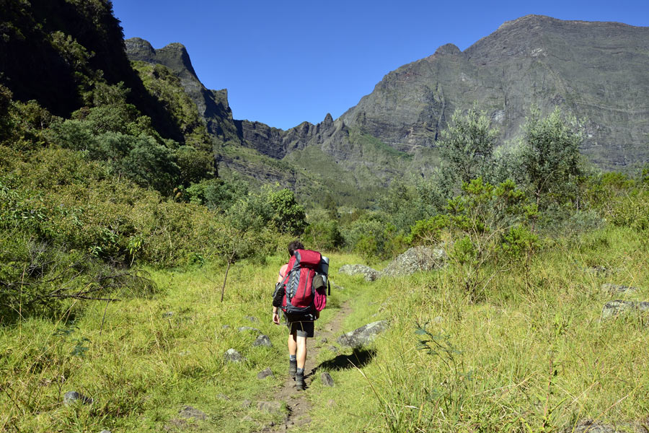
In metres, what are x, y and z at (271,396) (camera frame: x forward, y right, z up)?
(4.53, -0.78, -2.65)

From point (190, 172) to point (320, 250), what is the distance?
30693mm

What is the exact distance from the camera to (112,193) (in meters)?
16.6

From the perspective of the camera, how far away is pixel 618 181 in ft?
46.8

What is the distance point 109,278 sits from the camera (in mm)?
7859

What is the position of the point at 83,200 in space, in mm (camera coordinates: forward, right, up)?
(13867, -10893, 700)

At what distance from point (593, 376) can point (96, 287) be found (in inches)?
370

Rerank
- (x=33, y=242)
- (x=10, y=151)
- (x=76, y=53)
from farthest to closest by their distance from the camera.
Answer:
(x=76, y=53) → (x=10, y=151) → (x=33, y=242)

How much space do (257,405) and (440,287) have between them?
4151 millimetres

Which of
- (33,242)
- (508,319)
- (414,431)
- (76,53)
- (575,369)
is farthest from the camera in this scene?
(76,53)

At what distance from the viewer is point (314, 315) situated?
5.09m

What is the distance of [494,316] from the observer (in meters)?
5.00

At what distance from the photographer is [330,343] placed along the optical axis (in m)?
7.17

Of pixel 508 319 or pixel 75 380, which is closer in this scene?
pixel 75 380

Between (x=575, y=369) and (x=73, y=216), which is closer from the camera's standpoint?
(x=575, y=369)

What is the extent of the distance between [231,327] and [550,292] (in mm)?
6227

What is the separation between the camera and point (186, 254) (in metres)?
13.6

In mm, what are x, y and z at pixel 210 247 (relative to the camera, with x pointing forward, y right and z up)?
(14008, -5181, -1431)

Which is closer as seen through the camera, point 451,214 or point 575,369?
point 575,369

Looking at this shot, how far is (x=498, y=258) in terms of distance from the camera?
7559mm

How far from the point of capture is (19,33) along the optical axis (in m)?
36.5

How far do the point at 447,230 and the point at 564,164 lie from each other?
11571 mm

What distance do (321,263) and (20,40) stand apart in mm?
53368
